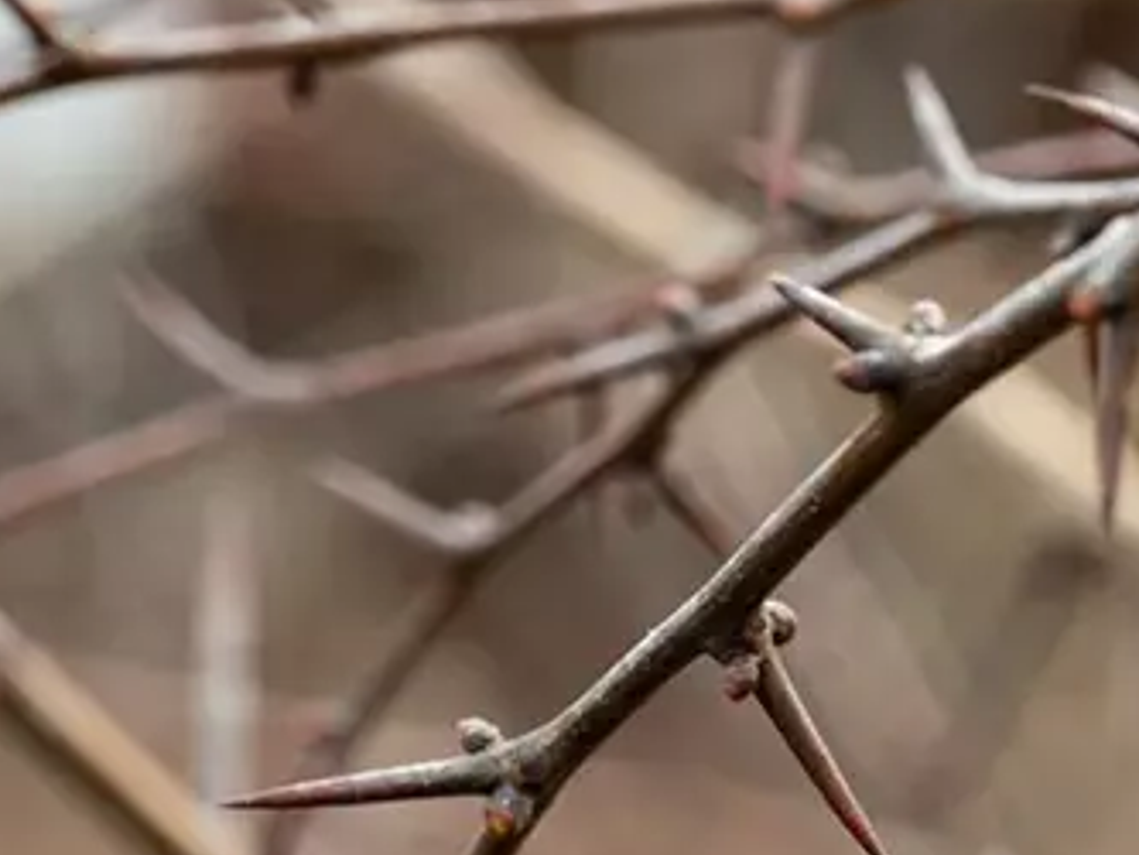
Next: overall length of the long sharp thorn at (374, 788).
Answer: I'd put the long sharp thorn at (374, 788) at 1.5 cm.
